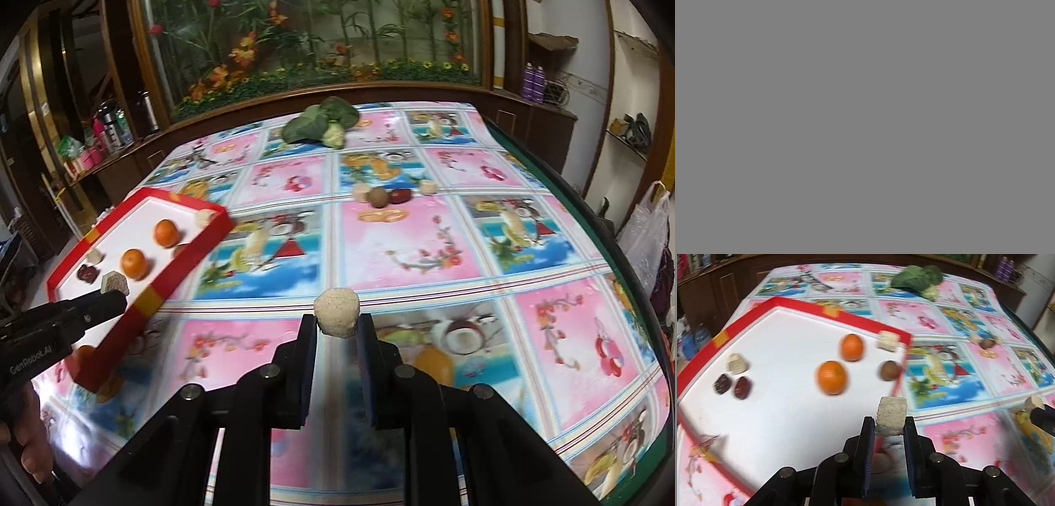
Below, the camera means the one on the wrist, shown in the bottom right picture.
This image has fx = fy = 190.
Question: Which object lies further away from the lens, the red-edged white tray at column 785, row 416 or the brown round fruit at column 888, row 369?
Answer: Looks like the brown round fruit.

